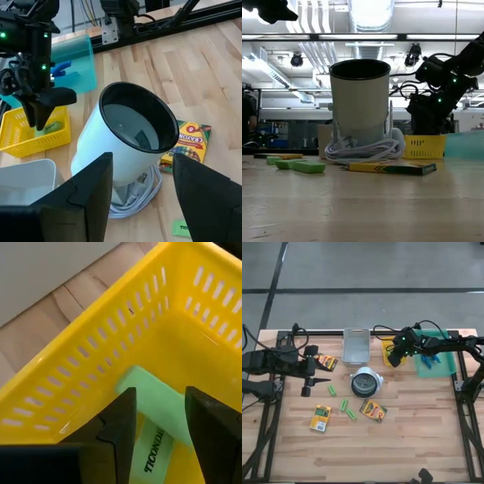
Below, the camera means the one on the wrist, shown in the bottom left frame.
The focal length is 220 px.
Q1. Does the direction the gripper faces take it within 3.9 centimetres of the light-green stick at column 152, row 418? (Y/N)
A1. Y.

